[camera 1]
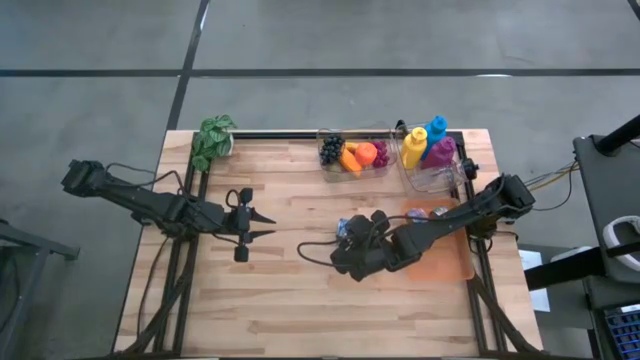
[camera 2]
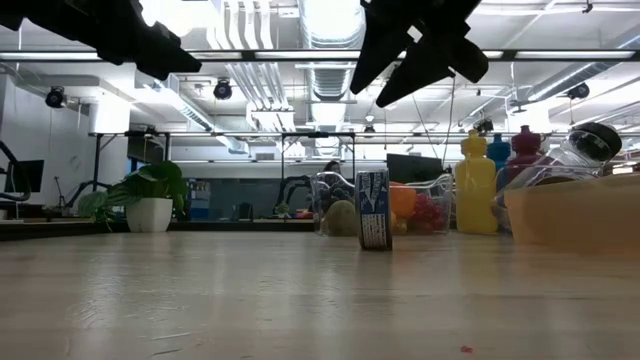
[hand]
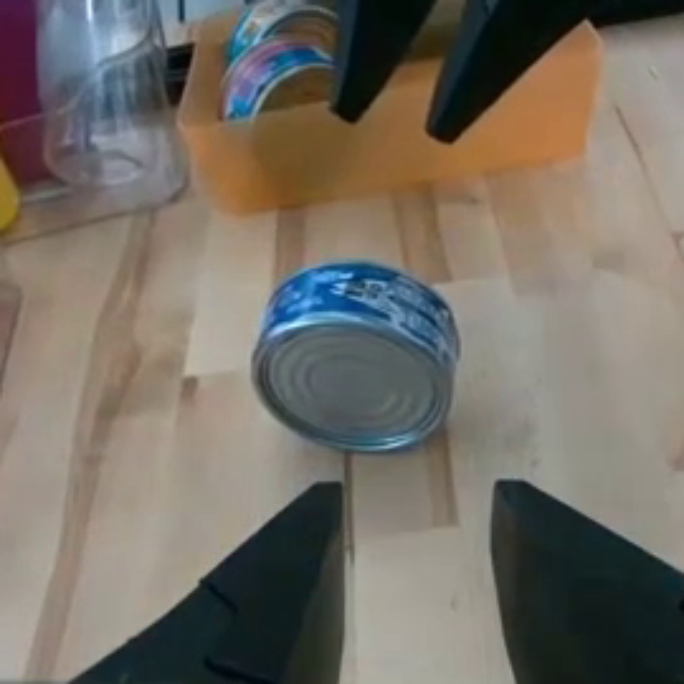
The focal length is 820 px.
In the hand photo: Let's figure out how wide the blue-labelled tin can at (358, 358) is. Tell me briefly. Approximately 0.082 metres.
